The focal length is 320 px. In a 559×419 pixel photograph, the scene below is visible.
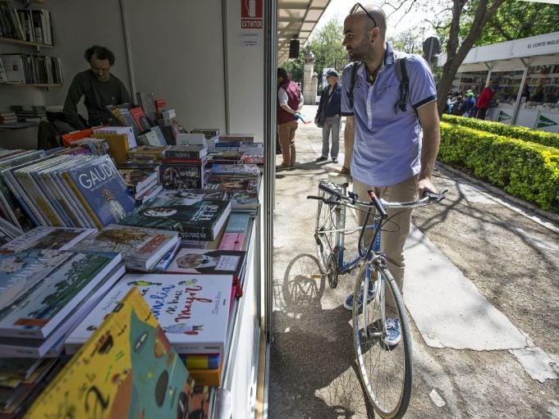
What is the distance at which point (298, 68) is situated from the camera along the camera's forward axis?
35.3 metres

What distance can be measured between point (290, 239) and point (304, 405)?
2050 mm

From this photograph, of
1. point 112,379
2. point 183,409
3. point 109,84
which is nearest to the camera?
point 112,379

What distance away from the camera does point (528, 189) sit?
488 centimetres

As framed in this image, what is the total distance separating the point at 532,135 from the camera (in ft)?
23.4

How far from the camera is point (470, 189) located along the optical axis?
221 inches

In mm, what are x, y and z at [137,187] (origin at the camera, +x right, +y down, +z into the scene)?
(-652, -102, 1480)

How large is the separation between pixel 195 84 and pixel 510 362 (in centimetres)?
365

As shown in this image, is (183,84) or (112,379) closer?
(112,379)

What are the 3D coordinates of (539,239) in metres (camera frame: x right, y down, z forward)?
(3.07, 0.36, 3.86)

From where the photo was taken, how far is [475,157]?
20.1 feet

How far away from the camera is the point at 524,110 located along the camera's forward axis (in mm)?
12304

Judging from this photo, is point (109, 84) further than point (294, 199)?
No

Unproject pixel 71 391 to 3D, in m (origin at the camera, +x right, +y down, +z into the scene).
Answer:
(-0.26, 0.23, 0.40)

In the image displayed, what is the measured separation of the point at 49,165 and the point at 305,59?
21.4 metres

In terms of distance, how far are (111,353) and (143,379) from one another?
3.6 inches

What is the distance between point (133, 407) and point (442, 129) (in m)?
8.28

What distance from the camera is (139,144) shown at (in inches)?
88.4

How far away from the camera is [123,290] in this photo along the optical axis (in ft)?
2.79

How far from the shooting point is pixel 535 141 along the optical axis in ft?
22.9

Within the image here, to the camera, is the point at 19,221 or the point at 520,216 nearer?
the point at 19,221

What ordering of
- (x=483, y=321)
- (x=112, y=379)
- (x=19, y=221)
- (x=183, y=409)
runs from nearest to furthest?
(x=112, y=379) < (x=183, y=409) < (x=19, y=221) < (x=483, y=321)

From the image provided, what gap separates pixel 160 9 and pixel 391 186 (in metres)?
2.87
